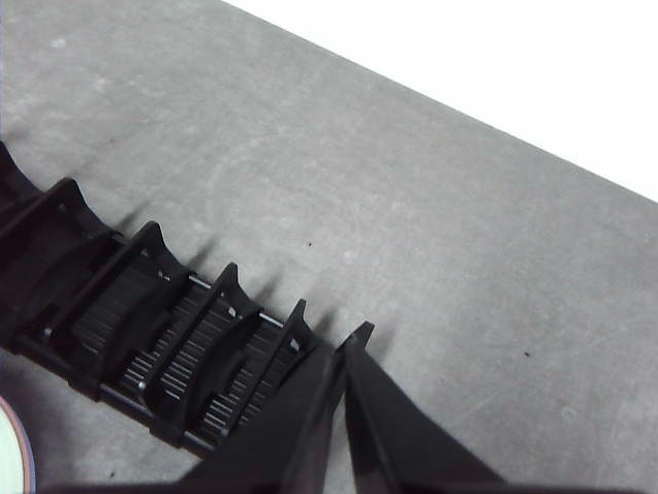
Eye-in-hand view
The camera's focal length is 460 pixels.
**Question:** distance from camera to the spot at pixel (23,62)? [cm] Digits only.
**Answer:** 51.3

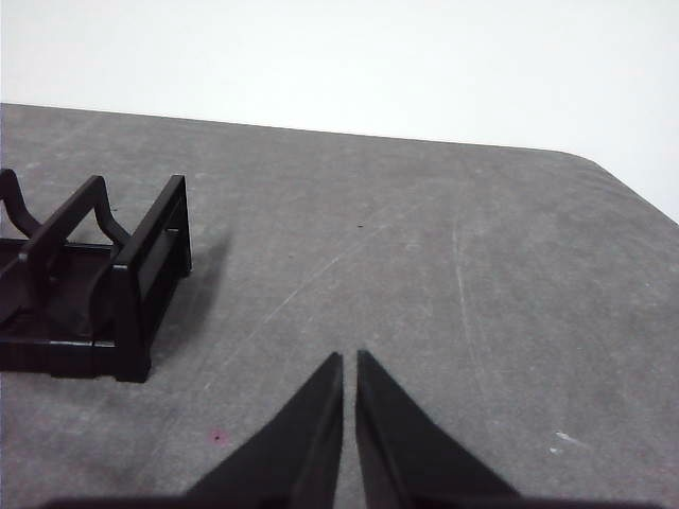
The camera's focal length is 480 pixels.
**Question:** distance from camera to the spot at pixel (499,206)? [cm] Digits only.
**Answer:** 54.0

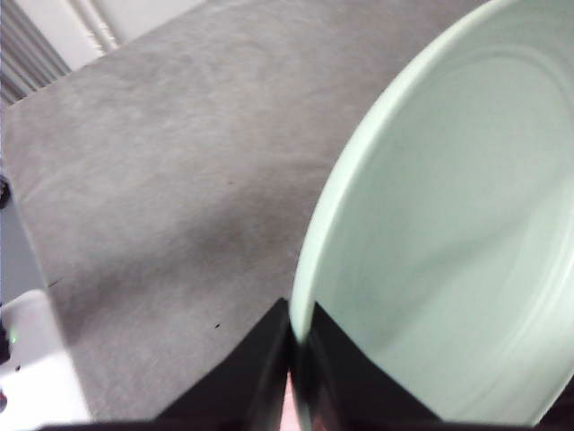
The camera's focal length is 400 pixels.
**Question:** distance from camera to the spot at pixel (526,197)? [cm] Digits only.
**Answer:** 18.0

